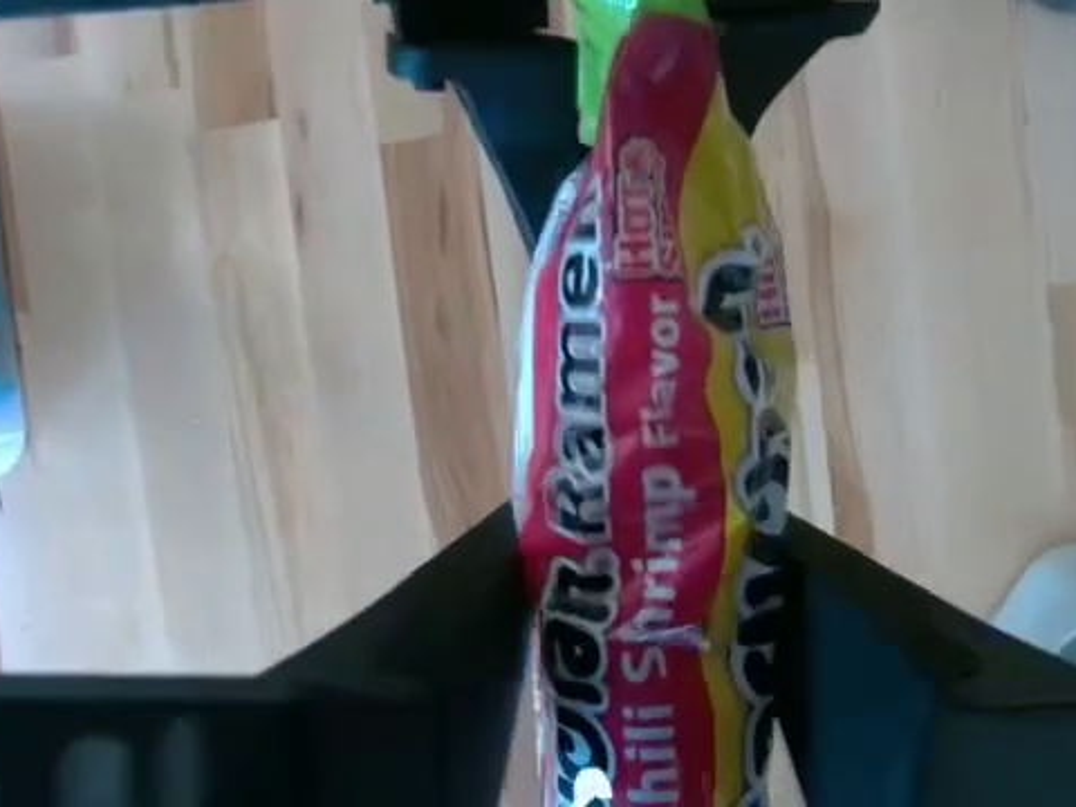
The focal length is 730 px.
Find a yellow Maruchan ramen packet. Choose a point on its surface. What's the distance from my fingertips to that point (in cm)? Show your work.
Where the fingertips would meet: at (648, 537), depth ≈ 11.0 cm
Yellow Maruchan ramen packet: at (657, 355), depth ≈ 7.7 cm
Forward = object depth - fingertip depth = 7.7 - 11.0 = -3.3 cm
Right of the fingertips ≈ -0.2 cm
Down from the fingertips ≈ -2.5 cm
Distance = √(forward² + right² + down²) = √((-3.3)² + (-0.2)² + (-2.5)²) = 4.1 cm
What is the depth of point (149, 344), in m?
0.331
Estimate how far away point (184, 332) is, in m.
0.329
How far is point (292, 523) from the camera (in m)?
0.330
